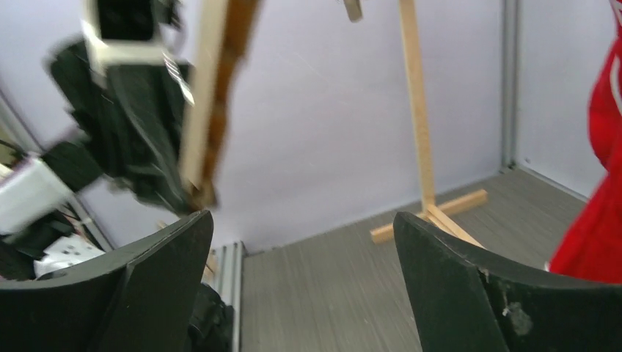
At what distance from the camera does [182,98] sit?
0.753ft

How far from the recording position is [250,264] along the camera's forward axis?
28.91 inches

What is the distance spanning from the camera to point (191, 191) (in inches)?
7.42

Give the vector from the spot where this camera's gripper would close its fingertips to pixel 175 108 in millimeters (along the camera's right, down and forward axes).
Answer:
(-91, -69, 76)

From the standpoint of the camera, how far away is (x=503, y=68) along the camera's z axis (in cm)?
72.6

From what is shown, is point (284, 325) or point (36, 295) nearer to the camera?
point (36, 295)

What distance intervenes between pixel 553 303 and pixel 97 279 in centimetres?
9.1

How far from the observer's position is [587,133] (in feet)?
1.981

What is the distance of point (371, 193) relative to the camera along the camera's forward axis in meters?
0.818

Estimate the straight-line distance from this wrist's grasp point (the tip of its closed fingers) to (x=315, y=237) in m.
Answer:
0.615

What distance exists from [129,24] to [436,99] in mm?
673

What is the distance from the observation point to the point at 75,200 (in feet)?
2.283

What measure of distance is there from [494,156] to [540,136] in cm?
12.2

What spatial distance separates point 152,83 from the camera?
22.4 centimetres

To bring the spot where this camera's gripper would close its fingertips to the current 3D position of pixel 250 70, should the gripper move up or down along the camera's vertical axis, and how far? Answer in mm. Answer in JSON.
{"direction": "up", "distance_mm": 243}

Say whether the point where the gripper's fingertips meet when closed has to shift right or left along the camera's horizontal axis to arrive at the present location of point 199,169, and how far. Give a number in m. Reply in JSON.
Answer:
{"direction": "left", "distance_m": 0.057}

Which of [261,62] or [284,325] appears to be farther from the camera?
[261,62]

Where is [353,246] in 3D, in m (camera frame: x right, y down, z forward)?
(0.100, 0.145, 0.691)

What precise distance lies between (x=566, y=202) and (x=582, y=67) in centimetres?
25.7

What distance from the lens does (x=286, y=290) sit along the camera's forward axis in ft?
2.075

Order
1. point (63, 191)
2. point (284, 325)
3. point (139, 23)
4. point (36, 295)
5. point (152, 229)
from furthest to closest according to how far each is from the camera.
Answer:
1. point (152, 229)
2. point (284, 325)
3. point (63, 191)
4. point (139, 23)
5. point (36, 295)

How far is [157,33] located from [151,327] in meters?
0.220

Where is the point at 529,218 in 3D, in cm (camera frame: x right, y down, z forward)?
(43.7, 7.5, 61.9)

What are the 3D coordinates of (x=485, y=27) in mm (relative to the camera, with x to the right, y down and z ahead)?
(389, -333, 686)

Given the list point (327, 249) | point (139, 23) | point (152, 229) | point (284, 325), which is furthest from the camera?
point (152, 229)

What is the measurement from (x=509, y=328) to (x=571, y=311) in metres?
0.018

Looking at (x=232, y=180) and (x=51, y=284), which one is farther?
(x=232, y=180)
